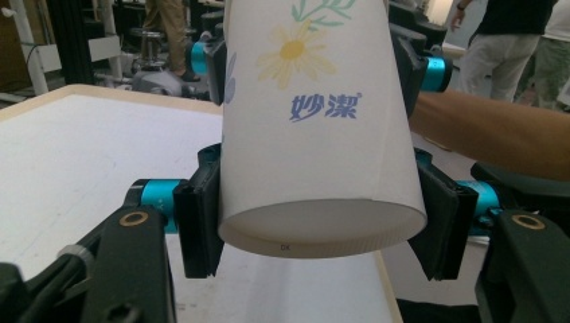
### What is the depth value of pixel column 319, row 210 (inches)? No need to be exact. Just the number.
3

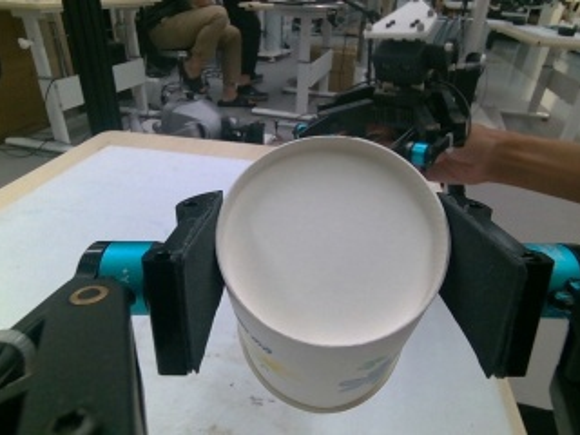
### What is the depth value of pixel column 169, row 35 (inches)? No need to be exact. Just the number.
100

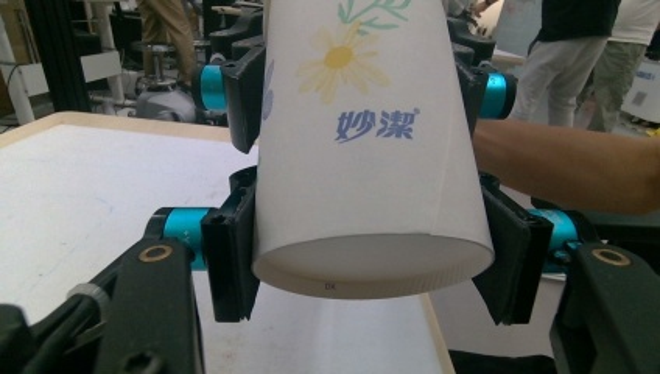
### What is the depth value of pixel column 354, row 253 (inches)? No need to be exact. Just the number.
3

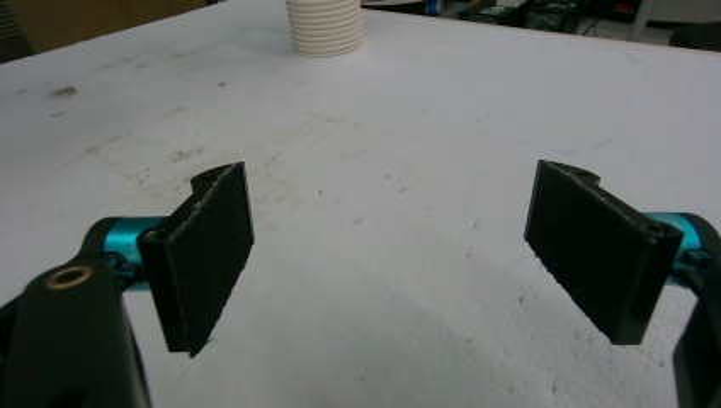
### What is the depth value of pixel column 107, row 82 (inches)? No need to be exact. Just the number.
14

